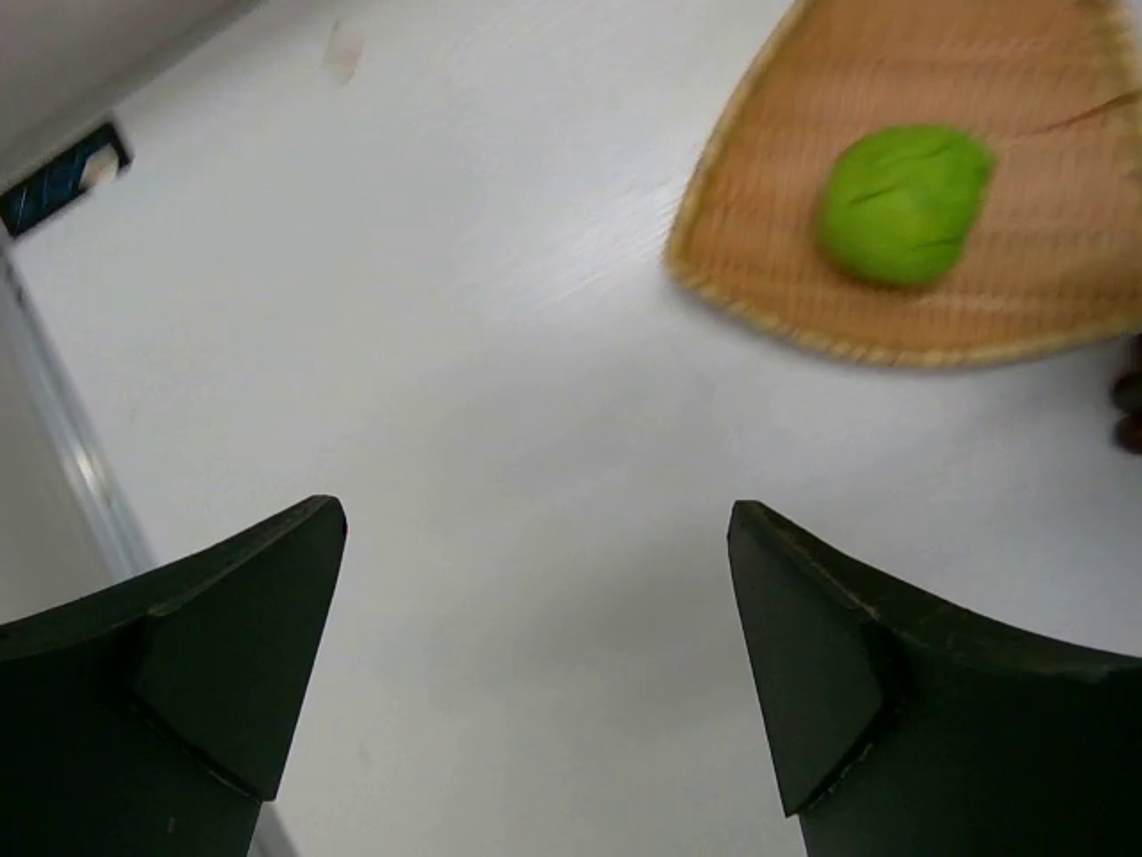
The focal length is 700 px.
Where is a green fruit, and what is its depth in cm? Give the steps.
Position in the image: (905, 202)
Edge pixels: (832, 169), (969, 230)
Apparent size = √((969 − 832)² + (230 − 169)²) = 150 px
Physical size ≈ 6.3 cm
Depth = focal length × physical size ÷ apparent size = 700 × 6.3 ÷ 150 = 29.4 cm
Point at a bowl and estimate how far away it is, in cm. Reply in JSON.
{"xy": [1000, 304], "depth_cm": 33.1}
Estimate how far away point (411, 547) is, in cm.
42.5
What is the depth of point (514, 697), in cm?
42.2
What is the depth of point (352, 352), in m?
0.419
